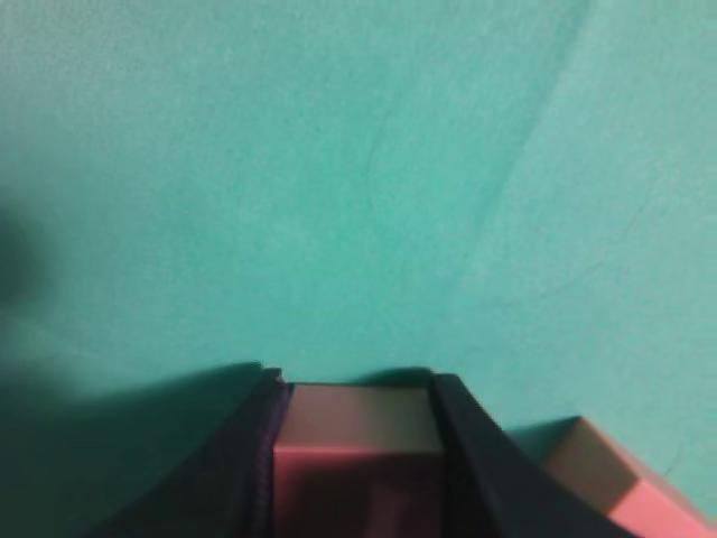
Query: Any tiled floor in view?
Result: Nope.
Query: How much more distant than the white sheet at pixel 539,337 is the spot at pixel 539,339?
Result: White sheet not found.
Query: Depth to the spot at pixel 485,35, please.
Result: 12.2 centimetres.
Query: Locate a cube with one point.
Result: 355,450
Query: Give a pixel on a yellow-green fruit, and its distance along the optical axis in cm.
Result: Not in this picture.
